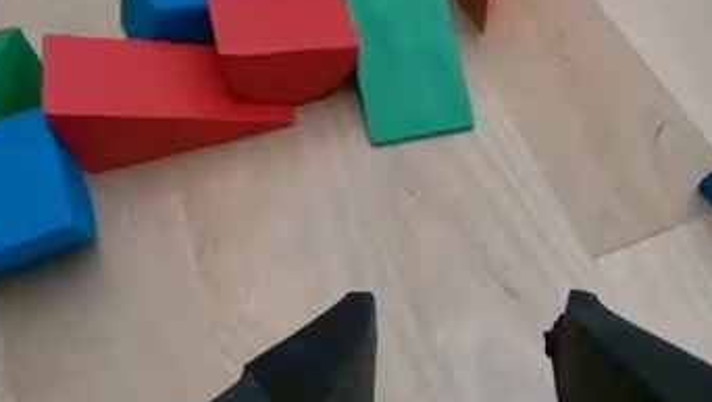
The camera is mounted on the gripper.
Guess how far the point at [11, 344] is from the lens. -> 16.9 centimeters
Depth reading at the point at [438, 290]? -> 16.7 centimeters
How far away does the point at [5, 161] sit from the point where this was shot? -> 17.2 centimeters
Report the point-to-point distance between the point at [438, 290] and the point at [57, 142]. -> 10.3 centimeters
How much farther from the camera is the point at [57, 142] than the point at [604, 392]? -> 9.5 centimeters
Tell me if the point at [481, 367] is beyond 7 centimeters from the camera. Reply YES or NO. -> YES
